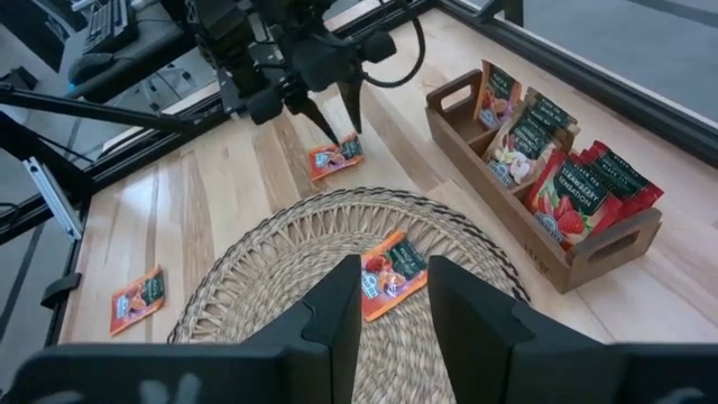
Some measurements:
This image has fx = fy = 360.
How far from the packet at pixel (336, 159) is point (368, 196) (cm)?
approx. 8.9 centimeters
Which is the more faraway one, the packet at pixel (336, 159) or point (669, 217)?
the packet at pixel (336, 159)
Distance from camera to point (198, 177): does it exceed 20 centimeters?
yes
